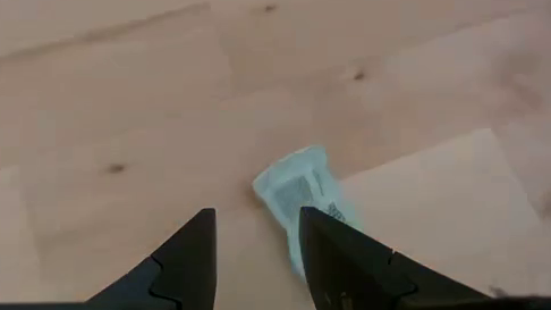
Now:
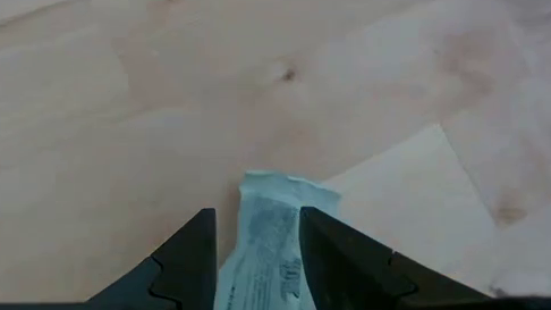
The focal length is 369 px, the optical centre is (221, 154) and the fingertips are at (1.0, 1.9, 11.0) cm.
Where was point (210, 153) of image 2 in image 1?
[290, 133]
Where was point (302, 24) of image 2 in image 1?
[374, 35]
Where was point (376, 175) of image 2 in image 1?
[429, 165]
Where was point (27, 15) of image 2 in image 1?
[160, 16]
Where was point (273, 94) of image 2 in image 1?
[345, 91]
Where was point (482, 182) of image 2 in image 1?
[527, 181]
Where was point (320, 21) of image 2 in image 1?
[390, 33]
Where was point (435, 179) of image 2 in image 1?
[484, 174]
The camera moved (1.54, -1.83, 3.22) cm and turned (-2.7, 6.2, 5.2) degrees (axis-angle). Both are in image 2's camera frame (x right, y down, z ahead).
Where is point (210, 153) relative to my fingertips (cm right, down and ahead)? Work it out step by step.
Same point in image 1: (290, 133)
Lens distortion: small
Corrected for the turn = (290, 133) rotated by (2.7, -6.2, -5.2) degrees = (247, 112)
Disparity in y = 112 - 153 = -41 px
Pixels from centre = 112 - 154 = -42 px
Depth = (focal length * move down - pixels from centre * move ahead) / disparity = (369 * (-1.83) - (-42) * 3.22) / (-41) = (-675.27 - (-135.24)) / (-41) = -540.03 / (-41) = 13.2 cm
Right of the camera = (x - centre x) * depth / focal length = (210 - 221) * 13.2 / 369 = -0.4 cm
Down from the camera = (y - centre y) * depth / focal length = (153 - 154) * 13.2 / 369 = 0.0 cm
From the fingertips = (right, down, depth) - fingertips = (-0.4, 0.0, 13.2) - (1.0, 1.9, 11.0) = (-1.4, -1.9, 2.2) cm
Would the fingertips close on that exact spot? no
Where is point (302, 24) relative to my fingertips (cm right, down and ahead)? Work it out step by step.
Same point in image 1: (374, 35)
Lens distortion: small
Corrected for the turn = (374, 35) rotated by (2.7, -6.2, -5.2) degrees = (319, 9)
Disparity in x = 319 - 302 = 17 px
Pixels from centre = 319 - 221 = 98 px
Depth = (focal length * move right - pixels from centre * move ahead) / disparity = (369 * 1.54 - 98 * 3.22) / 17 = (568.26 - 315.56) / 17 = 252.7 / 17 = 14.9 cm
Right of the camera = (x - centre x) * depth / focal length = (302 - 221) * 14.9 / 369 = 3.3 cm
Down from the camera = (y - centre y) * depth / focal length = (24 - 154) * 14.9 / 369 = -5.2 cm
From the fingertips = (right, down, depth) - fingertips = (3.3, -5.2, 14.9) - (1.0, 1.9, 11.0) = (2.3, -7.1, 3.9) cm
Would the fingertips close on that exact spot? no
